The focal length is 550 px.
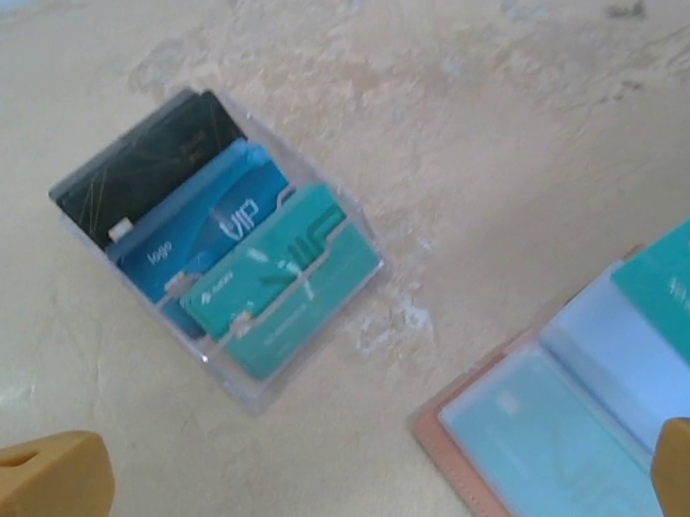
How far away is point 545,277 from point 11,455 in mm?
259

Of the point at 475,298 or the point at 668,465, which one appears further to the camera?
the point at 475,298

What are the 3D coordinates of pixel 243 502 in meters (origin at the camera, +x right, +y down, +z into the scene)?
(-0.046, 0.111, 0.253)

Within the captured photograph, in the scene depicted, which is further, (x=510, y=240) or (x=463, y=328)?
(x=510, y=240)

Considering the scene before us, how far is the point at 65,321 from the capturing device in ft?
1.013

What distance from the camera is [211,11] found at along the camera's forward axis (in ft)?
1.401

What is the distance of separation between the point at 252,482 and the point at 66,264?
0.171m

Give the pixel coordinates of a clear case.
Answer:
(253, 389)

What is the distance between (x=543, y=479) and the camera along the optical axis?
0.769 ft

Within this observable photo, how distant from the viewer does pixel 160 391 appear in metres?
0.283

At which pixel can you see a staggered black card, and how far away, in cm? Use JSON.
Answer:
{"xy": [152, 174], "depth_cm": 26.9}

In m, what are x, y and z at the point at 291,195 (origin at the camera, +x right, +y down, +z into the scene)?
(-0.026, -0.031, 0.276)

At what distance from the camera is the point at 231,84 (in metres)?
0.385

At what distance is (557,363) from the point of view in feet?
0.842

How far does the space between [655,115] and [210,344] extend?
0.979 feet

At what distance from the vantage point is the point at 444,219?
0.313 metres

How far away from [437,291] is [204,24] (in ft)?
0.927

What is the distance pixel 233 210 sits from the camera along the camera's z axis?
0.891 feet

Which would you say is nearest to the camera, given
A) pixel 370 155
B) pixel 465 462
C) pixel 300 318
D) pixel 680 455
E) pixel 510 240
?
pixel 680 455
